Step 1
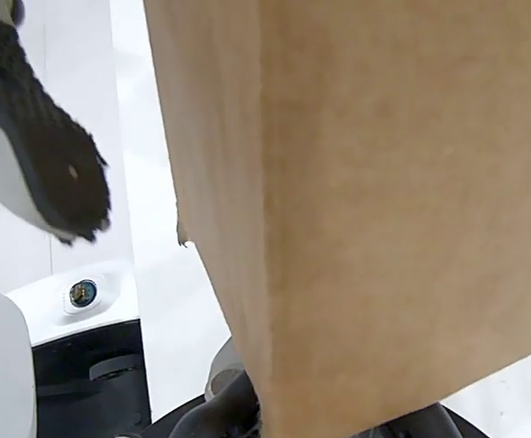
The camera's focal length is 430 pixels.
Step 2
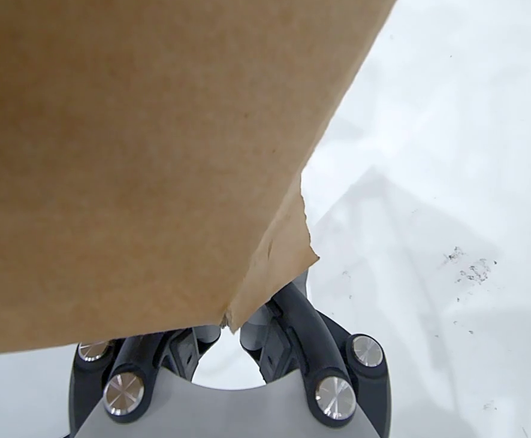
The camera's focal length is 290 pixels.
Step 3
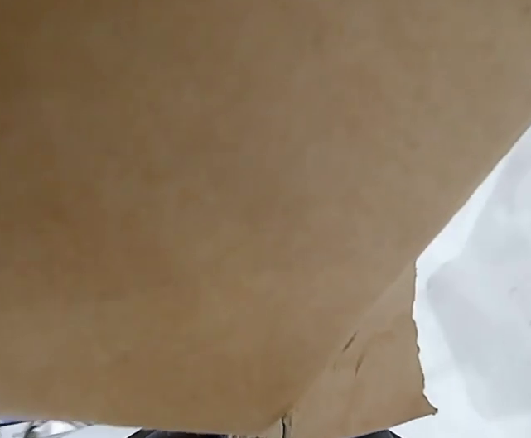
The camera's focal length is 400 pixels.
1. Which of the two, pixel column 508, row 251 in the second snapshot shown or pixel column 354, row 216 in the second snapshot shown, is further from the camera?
pixel column 354, row 216 in the second snapshot shown
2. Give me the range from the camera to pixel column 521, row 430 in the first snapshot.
around 198 millimetres
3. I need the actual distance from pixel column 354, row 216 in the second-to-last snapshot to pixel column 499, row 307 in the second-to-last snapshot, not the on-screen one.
around 100 millimetres
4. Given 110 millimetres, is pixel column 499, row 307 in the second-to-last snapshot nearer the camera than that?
no
